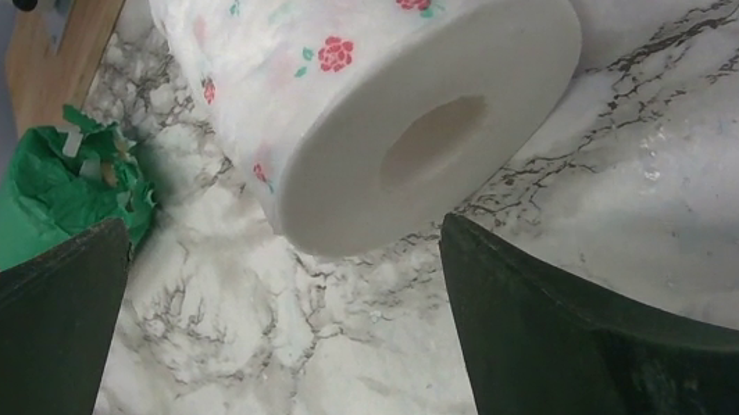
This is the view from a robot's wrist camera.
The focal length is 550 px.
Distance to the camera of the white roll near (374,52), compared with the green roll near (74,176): closer.
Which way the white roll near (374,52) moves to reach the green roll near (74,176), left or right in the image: left.
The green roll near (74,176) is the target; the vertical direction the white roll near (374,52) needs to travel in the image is down.
